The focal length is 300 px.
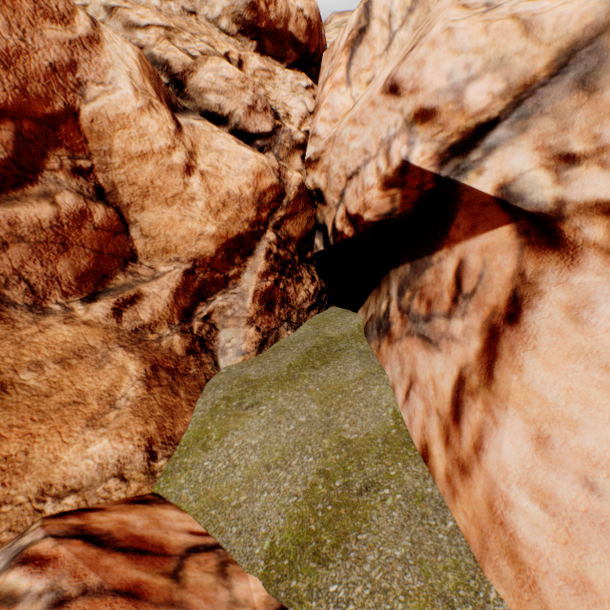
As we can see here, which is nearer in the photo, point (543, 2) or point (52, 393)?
point (543, 2)

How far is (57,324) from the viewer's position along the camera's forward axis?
18.2ft

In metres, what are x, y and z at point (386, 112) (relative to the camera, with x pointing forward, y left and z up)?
(6.00, -1.60, 3.78)

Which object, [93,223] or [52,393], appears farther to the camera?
[93,223]

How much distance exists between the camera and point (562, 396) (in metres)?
3.12

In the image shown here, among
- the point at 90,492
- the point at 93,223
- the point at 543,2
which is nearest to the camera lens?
the point at 543,2

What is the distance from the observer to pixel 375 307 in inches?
354

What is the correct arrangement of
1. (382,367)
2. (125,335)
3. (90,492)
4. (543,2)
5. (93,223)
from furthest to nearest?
1. (382,367)
2. (125,335)
3. (93,223)
4. (90,492)
5. (543,2)

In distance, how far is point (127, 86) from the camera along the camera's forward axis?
5.50 metres

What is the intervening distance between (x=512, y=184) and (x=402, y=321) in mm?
3574

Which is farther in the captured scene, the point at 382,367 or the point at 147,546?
the point at 382,367

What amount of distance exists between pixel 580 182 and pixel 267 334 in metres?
7.66

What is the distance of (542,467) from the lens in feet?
10.5

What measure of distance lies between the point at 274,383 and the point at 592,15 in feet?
25.5

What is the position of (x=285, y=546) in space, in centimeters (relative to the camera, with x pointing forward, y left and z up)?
(451, 29, -357)

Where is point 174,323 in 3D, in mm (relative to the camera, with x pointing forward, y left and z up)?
(7473, 3188, -455)

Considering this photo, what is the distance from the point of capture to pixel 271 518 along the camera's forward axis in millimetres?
4902

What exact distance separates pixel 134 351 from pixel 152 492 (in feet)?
9.03

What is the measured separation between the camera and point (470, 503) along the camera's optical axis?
3.99 meters

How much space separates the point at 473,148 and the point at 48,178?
7054mm

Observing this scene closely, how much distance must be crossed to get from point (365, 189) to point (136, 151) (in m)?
4.70

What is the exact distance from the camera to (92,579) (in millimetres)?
3496

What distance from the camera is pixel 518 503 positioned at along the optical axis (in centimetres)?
336
